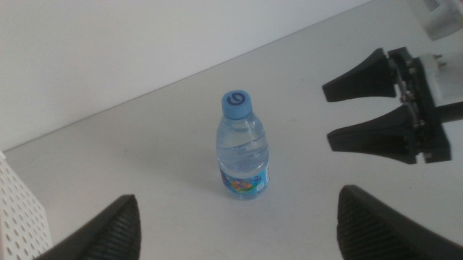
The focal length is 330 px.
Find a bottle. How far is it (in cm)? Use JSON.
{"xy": [241, 147], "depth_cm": 36.6}
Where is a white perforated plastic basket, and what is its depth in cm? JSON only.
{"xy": [26, 237], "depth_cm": 36.3}
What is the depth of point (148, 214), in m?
0.450
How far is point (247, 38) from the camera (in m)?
0.660
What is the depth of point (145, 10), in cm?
52.3
